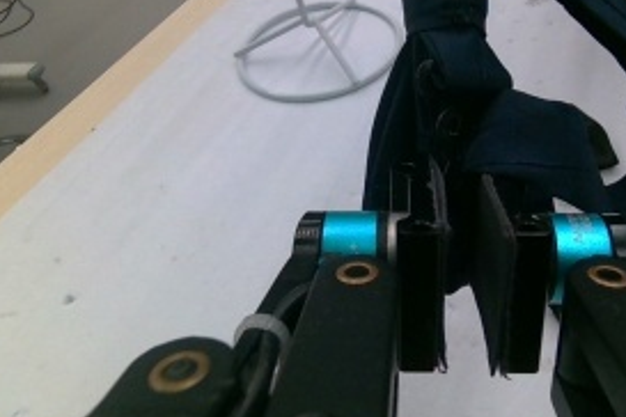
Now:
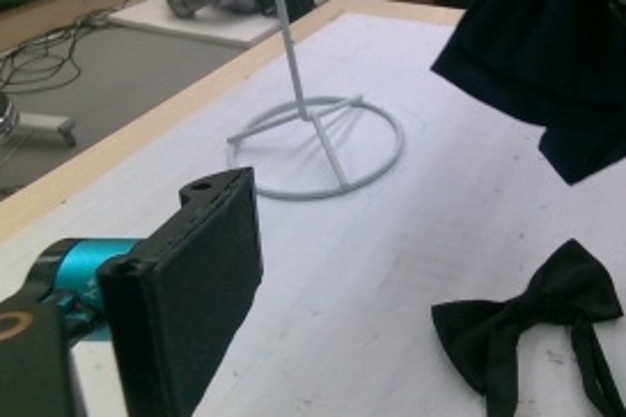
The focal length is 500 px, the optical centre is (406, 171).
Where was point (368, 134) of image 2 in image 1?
[367, 34]
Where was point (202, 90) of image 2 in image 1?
[192, 11]
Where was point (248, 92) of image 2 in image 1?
[241, 7]
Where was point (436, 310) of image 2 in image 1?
hidden
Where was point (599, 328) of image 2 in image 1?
[599, 176]
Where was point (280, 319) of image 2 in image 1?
[323, 202]
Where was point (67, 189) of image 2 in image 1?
[90, 118]
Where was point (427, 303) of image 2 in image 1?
hidden
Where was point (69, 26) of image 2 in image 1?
out of view
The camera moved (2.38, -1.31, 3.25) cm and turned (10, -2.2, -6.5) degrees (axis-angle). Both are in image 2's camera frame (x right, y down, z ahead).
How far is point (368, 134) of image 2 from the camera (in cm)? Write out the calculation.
Match in image 1: (367, 34)
Lens distortion: small
Corrected for the turn = (367, 34) rotated by (-10, 2.2, 6.5) degrees = (398, 122)
Parallax in x = 398 - 368 = 30 px
Pixels from centre = 398 - 406 = -8 px
Depth = (focal length * move right - pixels from centre * move ahead) / parallax = (500 * 2.38 - (-8) * 3.25) / 30 = (1190 - (-26)) / 30 = 1216 / 30 = 40.5 cm
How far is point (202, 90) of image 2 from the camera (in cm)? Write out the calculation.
Match in image 1: (192, 11)
Lens distortion: small
Corrected for the turn = (192, 11) rotated by (-10, 2.2, 6.5) degrees = (236, 84)
Parallax in x = 236 - 202 = 34 px
Pixels from centre = 236 - 406 = -170 px
Depth = (focal length * move right - pixels from centre * move ahead) / parallax = (500 * 2.38 - (-170) * 3.25) / 34 = (1190 - (-552.5)) / 34 = 1742.5 / 34 = 51.2 cm
